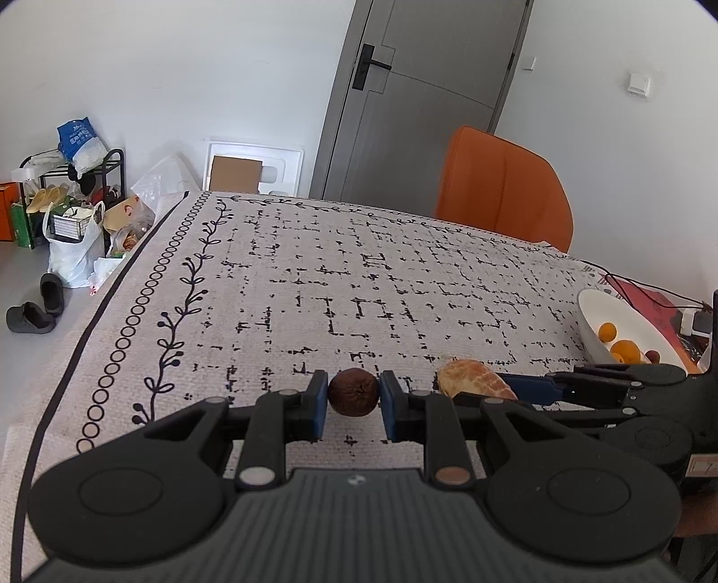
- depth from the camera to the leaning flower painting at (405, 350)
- No leaning flower painting in view, so I can't say.
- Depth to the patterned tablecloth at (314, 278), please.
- 28.2 centimetres.
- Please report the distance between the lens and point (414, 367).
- 22.2 centimetres.
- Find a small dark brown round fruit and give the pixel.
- (353, 393)
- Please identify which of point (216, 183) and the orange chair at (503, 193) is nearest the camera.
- The orange chair at (503, 193).
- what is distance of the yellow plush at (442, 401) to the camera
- I can't spot any yellow plush.
